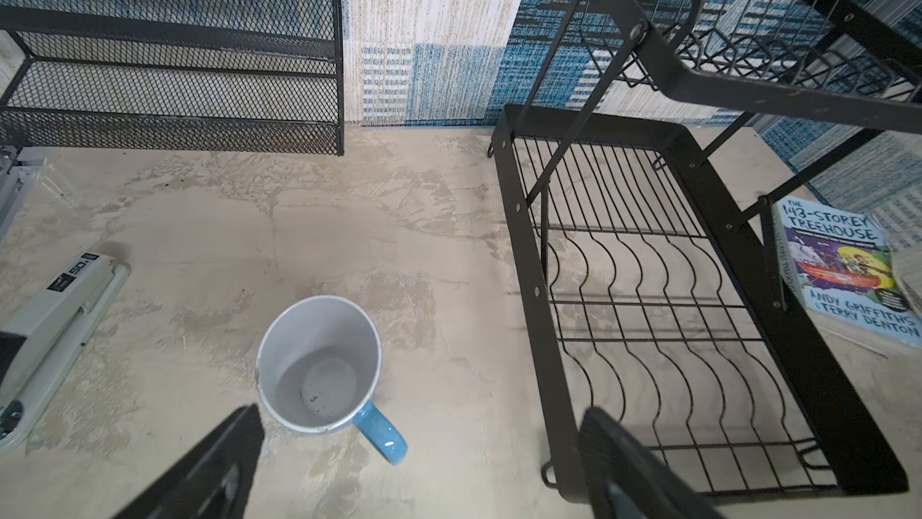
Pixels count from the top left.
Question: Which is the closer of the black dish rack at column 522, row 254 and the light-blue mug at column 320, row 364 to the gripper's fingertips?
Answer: The light-blue mug.

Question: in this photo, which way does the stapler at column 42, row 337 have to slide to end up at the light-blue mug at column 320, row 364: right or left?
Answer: Right.

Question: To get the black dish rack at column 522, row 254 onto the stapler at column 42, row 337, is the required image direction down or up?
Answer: Down.

